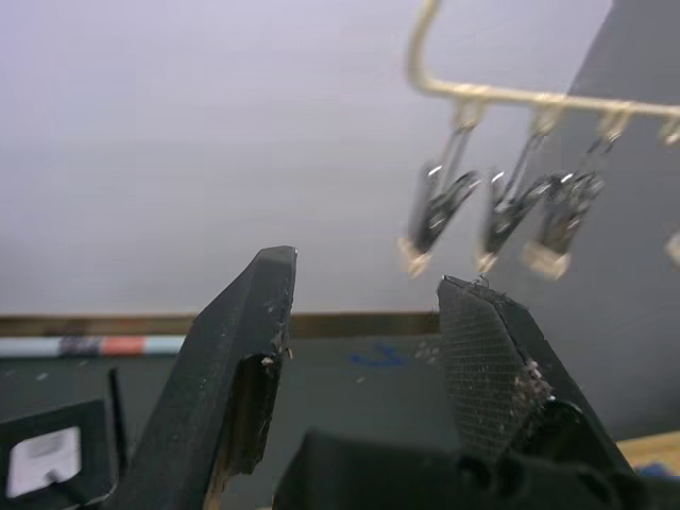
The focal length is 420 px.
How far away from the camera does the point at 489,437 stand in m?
0.069

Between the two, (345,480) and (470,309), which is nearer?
(345,480)

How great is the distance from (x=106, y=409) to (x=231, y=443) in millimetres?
866

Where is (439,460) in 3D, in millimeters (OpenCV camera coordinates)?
(11, 24, 48)

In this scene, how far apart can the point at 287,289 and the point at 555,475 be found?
5.0 cm

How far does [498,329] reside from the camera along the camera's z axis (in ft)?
0.249

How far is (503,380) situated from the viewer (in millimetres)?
70

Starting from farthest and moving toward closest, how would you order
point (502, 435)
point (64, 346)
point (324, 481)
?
point (64, 346) → point (502, 435) → point (324, 481)

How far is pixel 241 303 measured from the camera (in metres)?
0.072

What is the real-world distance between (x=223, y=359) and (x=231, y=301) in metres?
0.015

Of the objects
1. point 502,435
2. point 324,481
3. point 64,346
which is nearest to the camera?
point 324,481

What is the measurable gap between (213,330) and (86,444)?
83.9cm

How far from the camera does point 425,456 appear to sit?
0.049 meters

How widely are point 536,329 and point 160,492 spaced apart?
0.213 feet

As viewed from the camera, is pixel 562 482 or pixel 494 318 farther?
pixel 494 318

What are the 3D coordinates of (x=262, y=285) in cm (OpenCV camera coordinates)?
(-1.5, 0.6, 7.8)

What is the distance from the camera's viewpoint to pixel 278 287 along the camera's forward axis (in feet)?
0.254

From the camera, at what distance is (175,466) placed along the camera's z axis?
50 mm

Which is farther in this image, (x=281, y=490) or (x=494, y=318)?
(x=494, y=318)

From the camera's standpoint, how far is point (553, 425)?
0.206 ft

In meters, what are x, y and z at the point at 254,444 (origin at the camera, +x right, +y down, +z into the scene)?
(-0.015, 0.032, 0.069)

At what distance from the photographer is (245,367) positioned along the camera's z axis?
0.207 feet

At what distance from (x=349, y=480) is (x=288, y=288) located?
3.8cm
